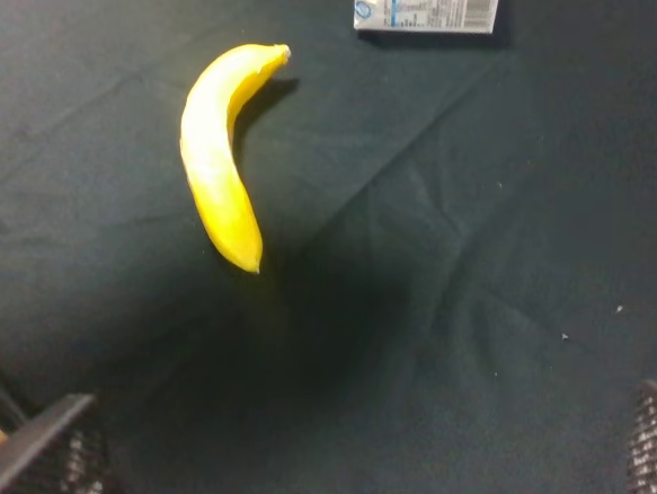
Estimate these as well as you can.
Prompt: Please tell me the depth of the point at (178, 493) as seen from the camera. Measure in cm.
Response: 35.6

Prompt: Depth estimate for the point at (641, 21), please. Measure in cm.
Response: 54.4

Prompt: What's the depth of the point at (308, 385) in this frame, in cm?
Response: 38.4

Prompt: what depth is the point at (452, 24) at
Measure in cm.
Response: 53.7

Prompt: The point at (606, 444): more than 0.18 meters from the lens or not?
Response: yes

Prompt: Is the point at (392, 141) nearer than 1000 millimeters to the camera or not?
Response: yes

